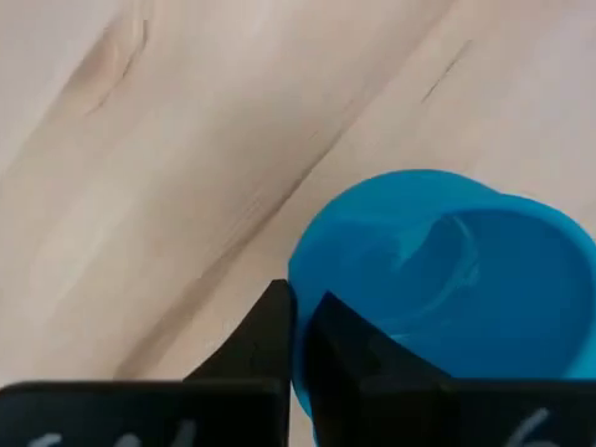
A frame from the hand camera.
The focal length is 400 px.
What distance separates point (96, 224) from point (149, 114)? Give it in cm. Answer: About 4.8 cm.
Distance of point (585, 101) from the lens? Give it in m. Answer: About 0.162 m.
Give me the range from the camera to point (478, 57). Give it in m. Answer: About 0.154 m.
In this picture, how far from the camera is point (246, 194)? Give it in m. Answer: About 0.155 m.
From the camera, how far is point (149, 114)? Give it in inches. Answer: About 5.7 in.
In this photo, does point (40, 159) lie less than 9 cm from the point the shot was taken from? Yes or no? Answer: No.
